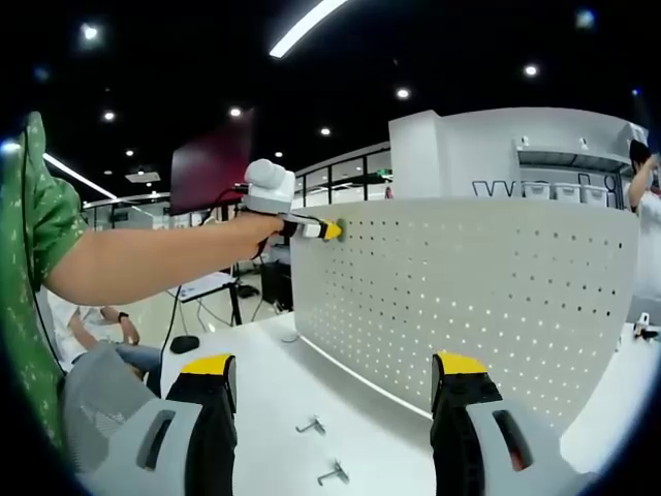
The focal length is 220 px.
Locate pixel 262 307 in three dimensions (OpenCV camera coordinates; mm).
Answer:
(-969, 701, 2803)

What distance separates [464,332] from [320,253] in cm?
33.3

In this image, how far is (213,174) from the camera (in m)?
0.716

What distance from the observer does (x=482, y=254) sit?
223 mm

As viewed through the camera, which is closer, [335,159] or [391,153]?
[391,153]

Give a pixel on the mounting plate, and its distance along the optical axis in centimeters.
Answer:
[485,300], 22.2 centimeters

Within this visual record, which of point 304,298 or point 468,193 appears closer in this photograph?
point 304,298

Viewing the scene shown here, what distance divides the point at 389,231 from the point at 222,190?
0.655m

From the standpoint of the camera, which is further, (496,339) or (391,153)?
(391,153)

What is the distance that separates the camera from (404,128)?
247.3cm

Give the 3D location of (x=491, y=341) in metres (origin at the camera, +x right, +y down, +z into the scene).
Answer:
(0.205, 0.112, 0.215)

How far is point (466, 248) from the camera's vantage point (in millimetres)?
239

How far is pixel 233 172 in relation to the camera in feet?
2.213

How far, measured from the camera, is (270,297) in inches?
112.39

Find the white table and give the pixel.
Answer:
(269, 381)

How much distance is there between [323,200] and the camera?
4902 mm

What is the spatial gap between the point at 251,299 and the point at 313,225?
307.8 centimetres

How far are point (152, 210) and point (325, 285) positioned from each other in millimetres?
5825

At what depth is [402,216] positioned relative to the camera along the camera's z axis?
12.24 inches
